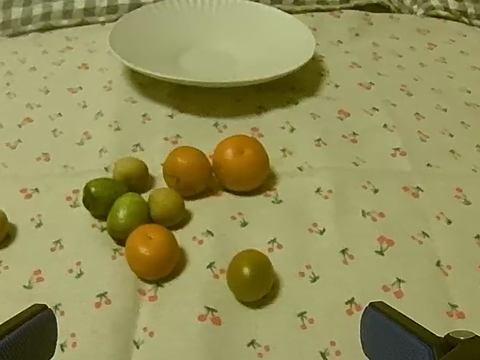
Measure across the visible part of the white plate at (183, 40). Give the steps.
Real size ≈ 20.9 cm
Opposite edges: (108, 41), (315, 41)
Size in the image = 315 − 108 = 207 px
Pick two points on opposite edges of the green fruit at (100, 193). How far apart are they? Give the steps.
Real size ≈ 2.8 cm
Opposite edges: (87, 210), (113, 179)
Size in the image = √((113 − 87)² + (210 − 179)²) = 40 px
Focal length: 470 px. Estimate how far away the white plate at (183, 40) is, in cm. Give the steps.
Distance from the camera = focal length × real size ÷ size in the image = 470 × 20.9 ÷ 207 = 47.5 cm
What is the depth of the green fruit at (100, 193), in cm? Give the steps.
Distance from the camera = focal length × real size ÷ size in the image = 470 × 2.8 ÷ 40 = 32.9 cm
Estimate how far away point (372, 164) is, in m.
0.359
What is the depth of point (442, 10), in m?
0.553
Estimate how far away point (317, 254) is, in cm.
29.8
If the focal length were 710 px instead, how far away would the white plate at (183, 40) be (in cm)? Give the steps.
Distance from the camera = focal length × real size ÷ size in the image = 710 × 20.9 ÷ 207 = 71.7 cm
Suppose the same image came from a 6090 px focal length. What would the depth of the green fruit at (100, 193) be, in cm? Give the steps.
Distance from the camera = focal length × real size ÷ size in the image = 6090 × 2.8 ÷ 40 = 426.3 cm
